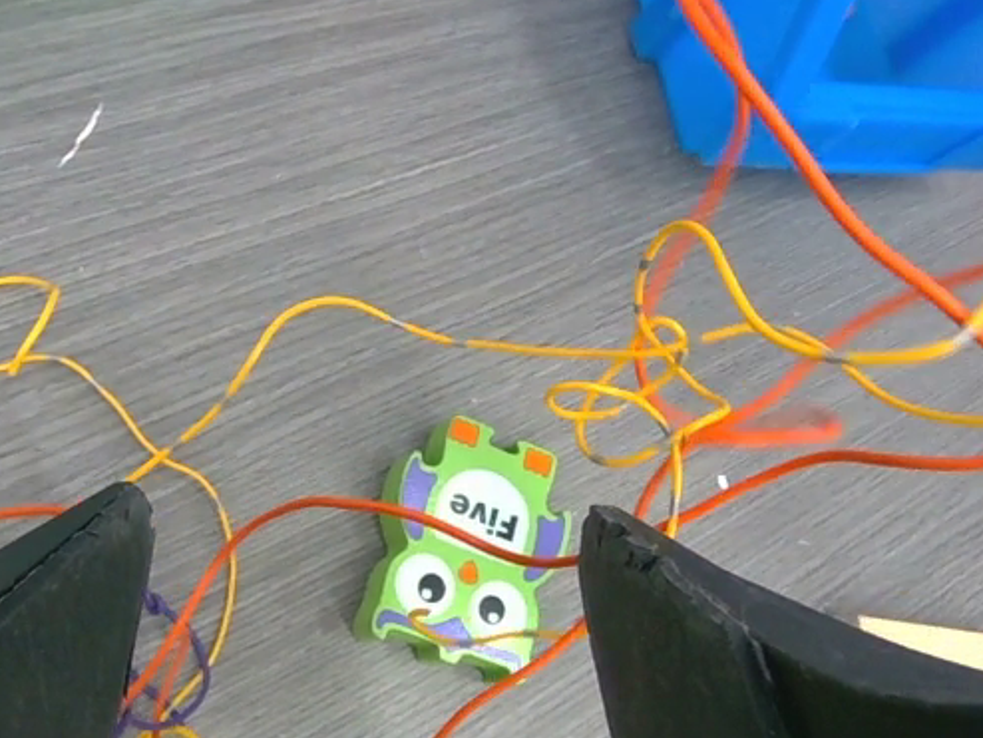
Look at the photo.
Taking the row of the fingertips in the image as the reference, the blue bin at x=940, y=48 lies above it.
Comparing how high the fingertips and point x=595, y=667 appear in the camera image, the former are higher.
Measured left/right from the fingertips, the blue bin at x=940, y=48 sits 0.242 meters right.
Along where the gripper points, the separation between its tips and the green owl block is 0.064 meters.
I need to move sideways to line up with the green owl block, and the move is 0.031 meters right.
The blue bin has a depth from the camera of 0.362 meters.
